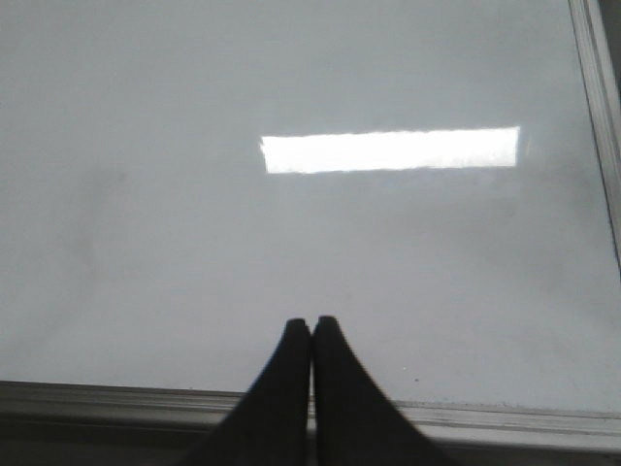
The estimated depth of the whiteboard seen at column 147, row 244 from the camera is 0.312m.
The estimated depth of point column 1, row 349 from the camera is 0.299m.
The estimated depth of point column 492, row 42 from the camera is 0.332m.
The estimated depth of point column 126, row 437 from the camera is 0.290m.
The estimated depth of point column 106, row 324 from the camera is 0.297m.
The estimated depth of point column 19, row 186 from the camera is 0.337m.
